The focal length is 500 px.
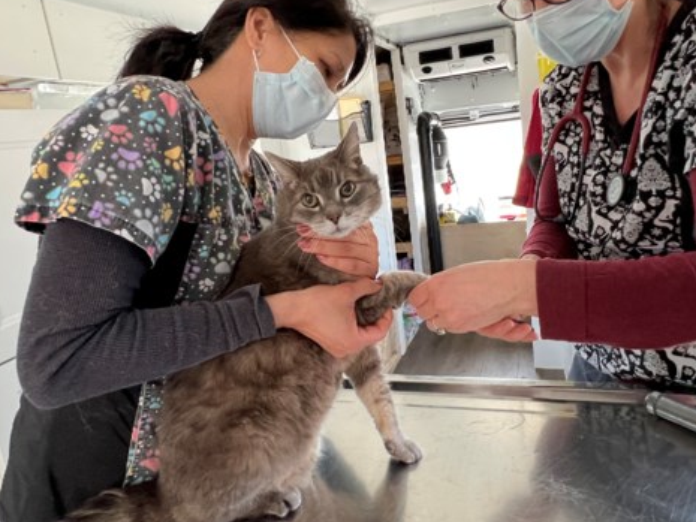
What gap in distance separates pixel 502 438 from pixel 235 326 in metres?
0.60

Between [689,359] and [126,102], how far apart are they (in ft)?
3.81

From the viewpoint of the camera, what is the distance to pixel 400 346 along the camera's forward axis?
442cm

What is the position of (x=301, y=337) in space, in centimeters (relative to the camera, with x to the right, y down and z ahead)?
(-9, 15, 104)

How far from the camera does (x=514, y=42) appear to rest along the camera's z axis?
13.9 feet

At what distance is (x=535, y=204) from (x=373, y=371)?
0.59 meters

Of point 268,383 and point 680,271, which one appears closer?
point 680,271

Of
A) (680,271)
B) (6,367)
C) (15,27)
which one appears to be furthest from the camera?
(15,27)

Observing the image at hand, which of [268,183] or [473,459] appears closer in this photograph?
[473,459]

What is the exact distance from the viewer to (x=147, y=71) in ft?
3.69

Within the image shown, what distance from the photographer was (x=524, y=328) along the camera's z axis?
3.22ft

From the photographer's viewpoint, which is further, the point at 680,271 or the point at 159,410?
the point at 159,410

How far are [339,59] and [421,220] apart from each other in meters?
3.93

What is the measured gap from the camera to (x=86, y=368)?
725 mm

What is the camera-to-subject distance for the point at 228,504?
0.90 meters

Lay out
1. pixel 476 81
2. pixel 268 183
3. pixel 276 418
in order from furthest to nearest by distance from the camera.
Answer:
pixel 476 81 > pixel 268 183 > pixel 276 418

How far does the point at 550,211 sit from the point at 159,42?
994 millimetres

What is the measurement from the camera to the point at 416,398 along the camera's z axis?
1.23 m

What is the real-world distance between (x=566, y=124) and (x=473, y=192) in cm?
464

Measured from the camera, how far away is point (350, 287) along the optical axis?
0.98 metres

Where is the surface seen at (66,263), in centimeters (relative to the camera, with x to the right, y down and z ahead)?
(-38, 0, 71)

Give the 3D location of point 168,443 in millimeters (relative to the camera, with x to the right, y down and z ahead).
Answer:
(-323, 330, 949)

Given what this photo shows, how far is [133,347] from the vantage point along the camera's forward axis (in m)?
0.74
